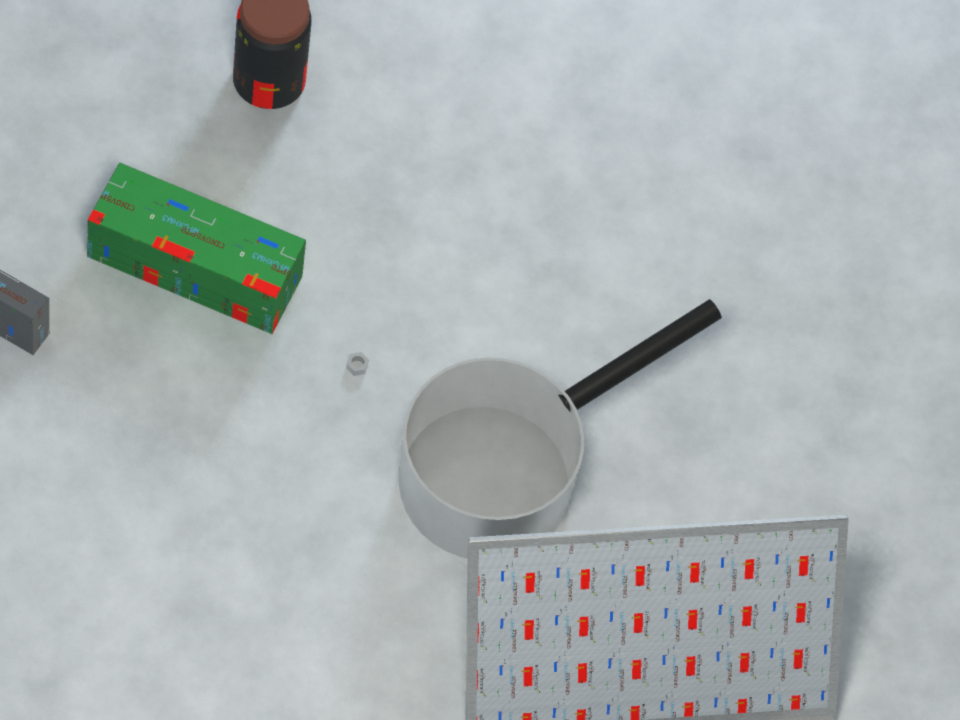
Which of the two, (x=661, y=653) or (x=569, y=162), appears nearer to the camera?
(x=661, y=653)

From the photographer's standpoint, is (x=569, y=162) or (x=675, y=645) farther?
(x=569, y=162)

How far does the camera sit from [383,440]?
404.5 cm

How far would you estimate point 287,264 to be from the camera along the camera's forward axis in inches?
159.06

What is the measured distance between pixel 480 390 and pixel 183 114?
43.1cm

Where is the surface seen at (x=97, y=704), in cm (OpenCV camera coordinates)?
(-35.2, 31.7, 389.1)

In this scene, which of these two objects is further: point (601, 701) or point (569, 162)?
point (569, 162)

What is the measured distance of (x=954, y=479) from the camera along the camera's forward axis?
4.078 m

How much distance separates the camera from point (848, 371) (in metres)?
4.124

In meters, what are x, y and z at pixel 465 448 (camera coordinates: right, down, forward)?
(-0.014, 0.085, 4.044)

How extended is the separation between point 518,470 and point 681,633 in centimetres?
26.6

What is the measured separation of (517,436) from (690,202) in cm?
32.1

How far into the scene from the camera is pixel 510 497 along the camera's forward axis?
4.023 m

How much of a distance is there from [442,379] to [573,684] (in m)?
0.323

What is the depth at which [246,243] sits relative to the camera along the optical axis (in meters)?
4.047

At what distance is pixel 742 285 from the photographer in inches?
163.74

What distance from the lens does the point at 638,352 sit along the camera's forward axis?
398.9 centimetres
